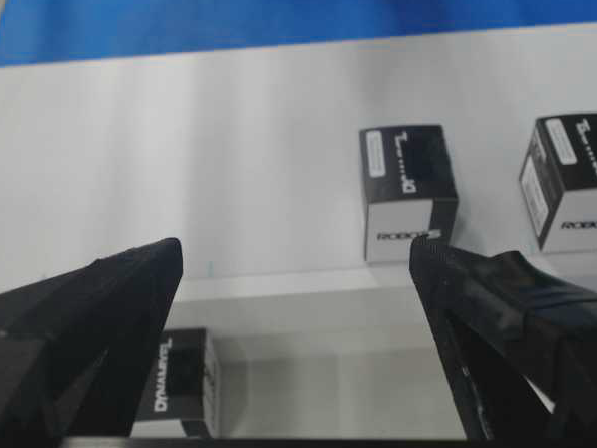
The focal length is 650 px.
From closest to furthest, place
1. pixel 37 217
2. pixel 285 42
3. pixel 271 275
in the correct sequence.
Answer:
pixel 271 275, pixel 37 217, pixel 285 42

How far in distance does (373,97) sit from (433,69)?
0.055m

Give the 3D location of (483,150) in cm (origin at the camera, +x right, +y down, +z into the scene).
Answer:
(12.3, -4.9, 43.6)

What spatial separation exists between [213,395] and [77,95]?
255mm

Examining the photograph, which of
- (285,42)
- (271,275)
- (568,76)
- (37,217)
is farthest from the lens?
(285,42)

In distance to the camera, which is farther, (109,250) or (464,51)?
(464,51)

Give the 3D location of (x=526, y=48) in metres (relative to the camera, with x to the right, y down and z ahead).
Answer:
(0.173, -0.133, 0.502)

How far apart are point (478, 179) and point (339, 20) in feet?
1.109

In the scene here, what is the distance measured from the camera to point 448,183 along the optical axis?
35.0cm

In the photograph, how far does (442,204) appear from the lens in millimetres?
346

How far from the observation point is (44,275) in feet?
1.296

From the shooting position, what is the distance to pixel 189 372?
1.226ft

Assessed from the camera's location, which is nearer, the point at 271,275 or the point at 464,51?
the point at 271,275

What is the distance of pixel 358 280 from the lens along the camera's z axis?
378mm

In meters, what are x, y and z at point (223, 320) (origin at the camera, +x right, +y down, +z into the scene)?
(-0.046, 0.059, 0.393)

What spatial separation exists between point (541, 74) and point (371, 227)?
21.5cm

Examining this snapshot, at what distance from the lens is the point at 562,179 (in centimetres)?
34.9

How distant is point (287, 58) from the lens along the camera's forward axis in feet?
1.668

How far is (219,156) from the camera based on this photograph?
0.447m

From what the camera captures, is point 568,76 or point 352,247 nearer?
point 352,247

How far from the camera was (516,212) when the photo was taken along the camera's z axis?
401 millimetres

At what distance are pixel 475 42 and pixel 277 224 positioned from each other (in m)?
0.229

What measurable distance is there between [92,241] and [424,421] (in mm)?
236
